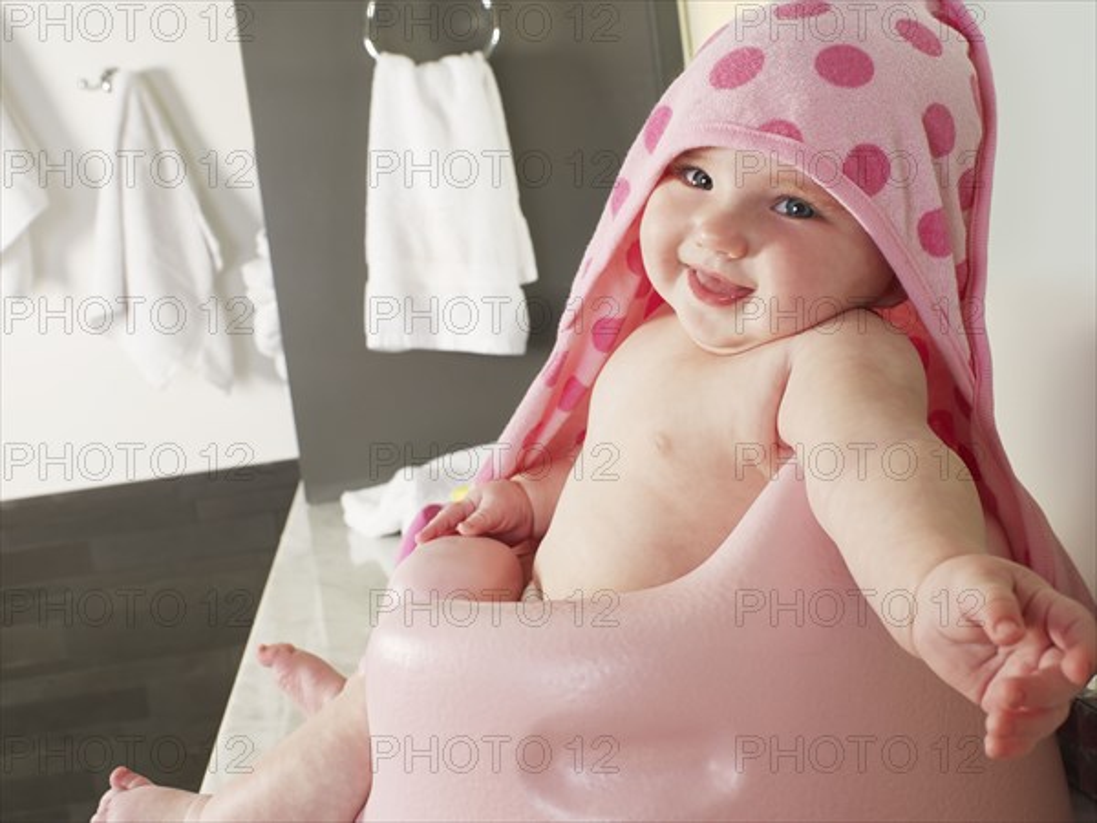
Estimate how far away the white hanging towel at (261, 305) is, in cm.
282.6
